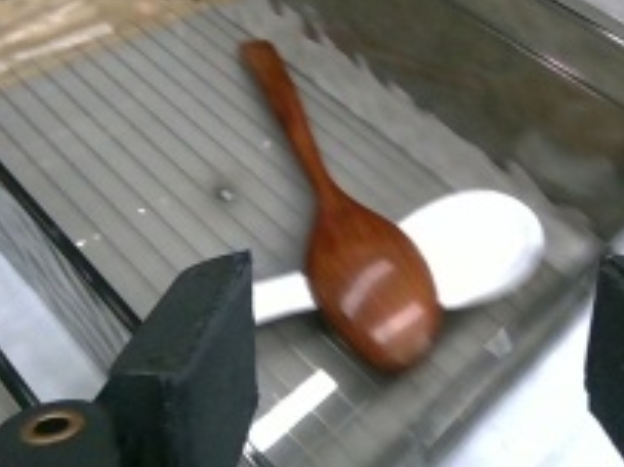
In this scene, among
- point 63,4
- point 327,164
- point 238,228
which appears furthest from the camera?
point 63,4

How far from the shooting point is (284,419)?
0.207m

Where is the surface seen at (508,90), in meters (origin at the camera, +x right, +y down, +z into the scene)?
(0.073, -0.052, 0.242)

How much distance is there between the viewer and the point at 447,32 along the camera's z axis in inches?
9.78

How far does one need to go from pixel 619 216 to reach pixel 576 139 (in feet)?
0.107

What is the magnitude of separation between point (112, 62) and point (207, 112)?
5.5 centimetres

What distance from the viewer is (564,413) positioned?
0.213 m

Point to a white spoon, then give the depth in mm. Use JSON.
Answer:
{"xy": [474, 253], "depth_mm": 229}

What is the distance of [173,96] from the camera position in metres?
0.297

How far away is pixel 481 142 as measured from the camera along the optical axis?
10.60 inches

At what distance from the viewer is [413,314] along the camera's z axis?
0.209 metres

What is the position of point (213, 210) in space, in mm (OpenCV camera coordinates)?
(-37, -9, 258)

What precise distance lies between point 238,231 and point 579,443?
140mm

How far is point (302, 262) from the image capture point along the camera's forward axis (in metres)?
0.244

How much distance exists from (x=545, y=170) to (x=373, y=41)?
0.089m

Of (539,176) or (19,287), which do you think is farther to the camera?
(539,176)

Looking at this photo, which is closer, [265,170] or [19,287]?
[19,287]

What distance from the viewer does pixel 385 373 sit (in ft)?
0.706
